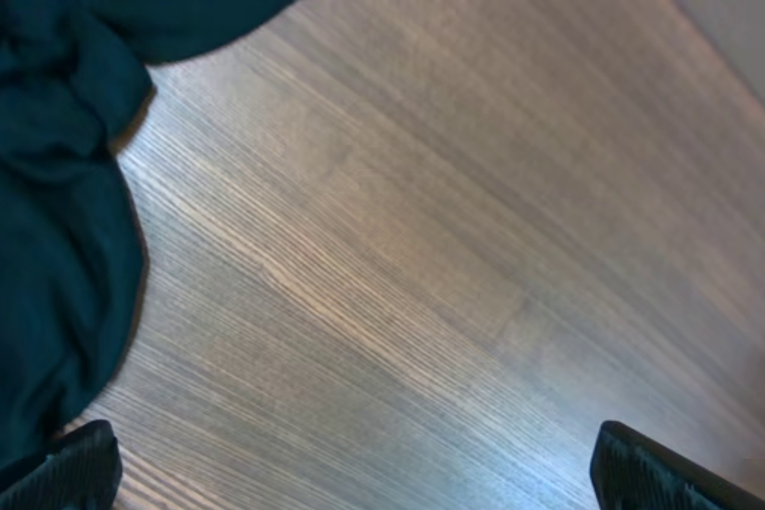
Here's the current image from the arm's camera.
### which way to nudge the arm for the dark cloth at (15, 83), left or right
left

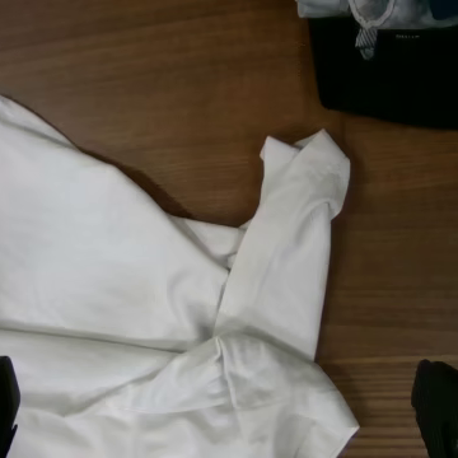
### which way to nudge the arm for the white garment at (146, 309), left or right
left

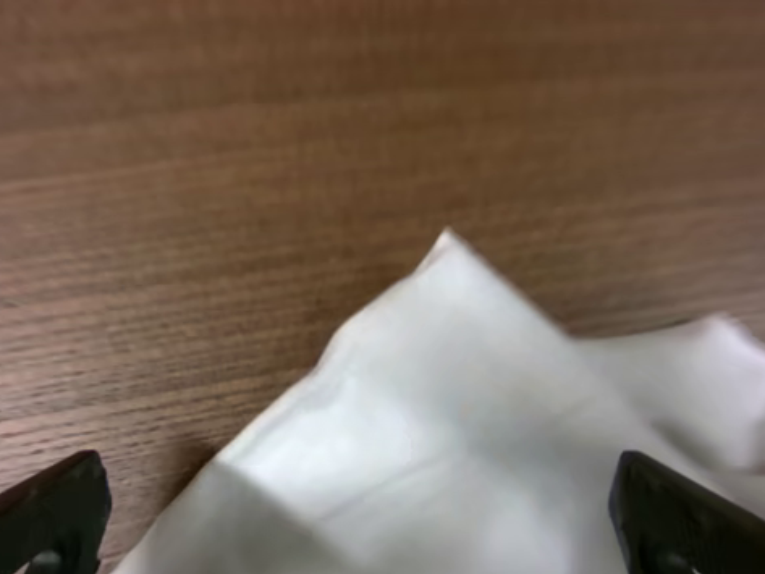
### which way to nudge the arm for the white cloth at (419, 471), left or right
right

